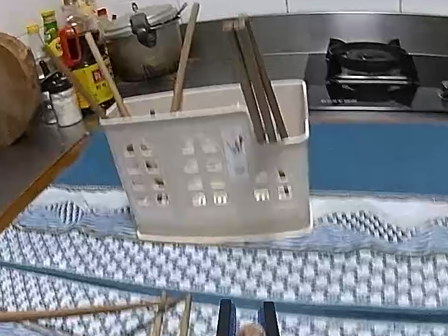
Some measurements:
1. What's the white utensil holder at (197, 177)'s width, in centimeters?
18.7 cm
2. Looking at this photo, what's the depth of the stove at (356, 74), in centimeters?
82.9 cm
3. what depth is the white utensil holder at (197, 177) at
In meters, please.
0.375 m
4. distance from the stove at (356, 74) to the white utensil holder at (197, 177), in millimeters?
609 mm
